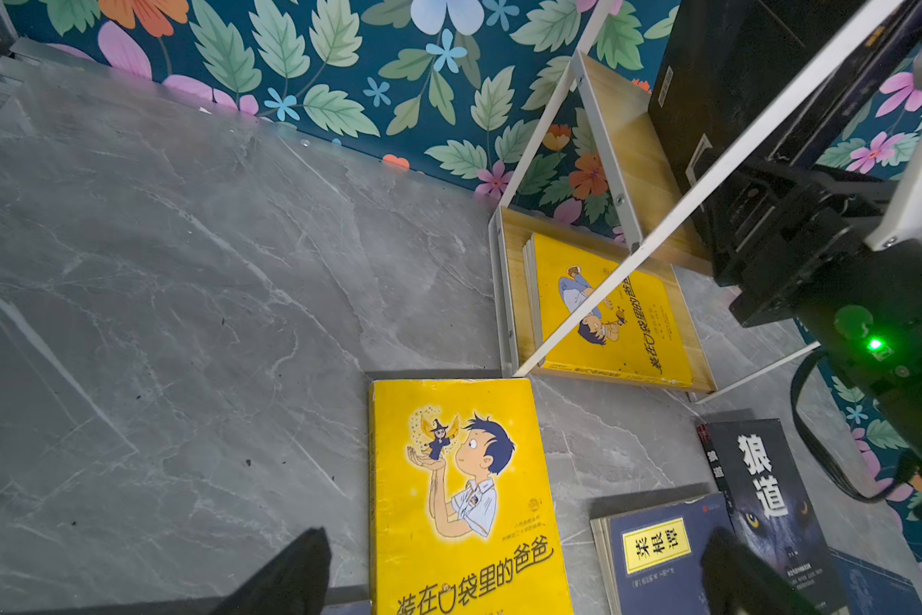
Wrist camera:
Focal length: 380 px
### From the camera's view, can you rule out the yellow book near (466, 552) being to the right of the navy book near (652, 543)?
yes

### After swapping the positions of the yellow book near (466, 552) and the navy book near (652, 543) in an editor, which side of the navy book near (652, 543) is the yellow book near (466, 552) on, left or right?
right

